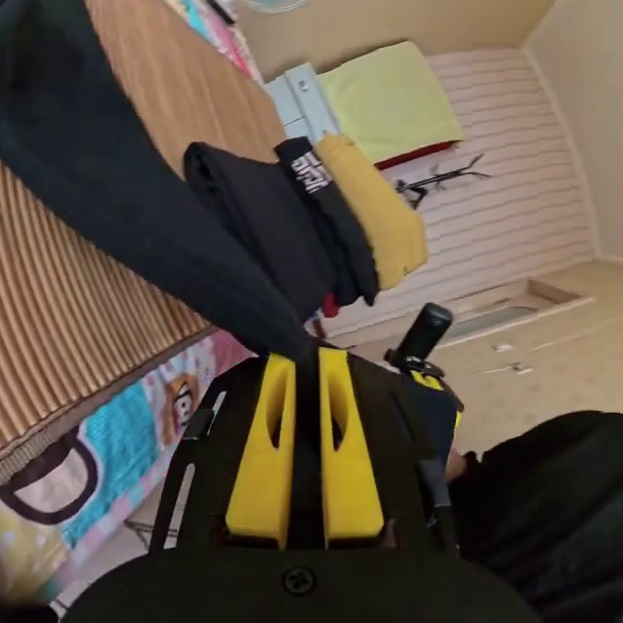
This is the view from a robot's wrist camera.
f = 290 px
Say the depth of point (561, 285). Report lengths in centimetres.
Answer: 220 cm.
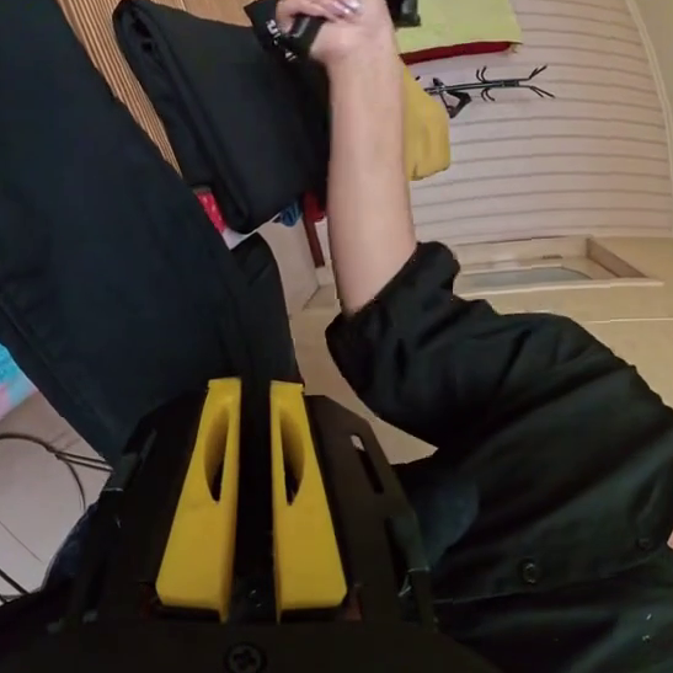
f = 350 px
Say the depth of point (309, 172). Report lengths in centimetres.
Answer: 58 cm.
